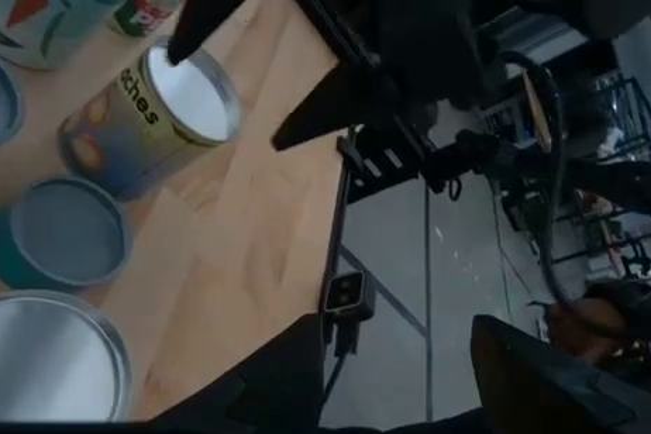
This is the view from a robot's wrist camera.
Find the left/right offset of the teal tuna can at 57,237 relative to the tips of the gripper. Reply in plain English. 18.0 centimetres to the left or so.
From the tips of the fingers, how far forward along the approach axis is the teal tuna can at 57,237? Reply in plain English. 14.3 centimetres ahead.
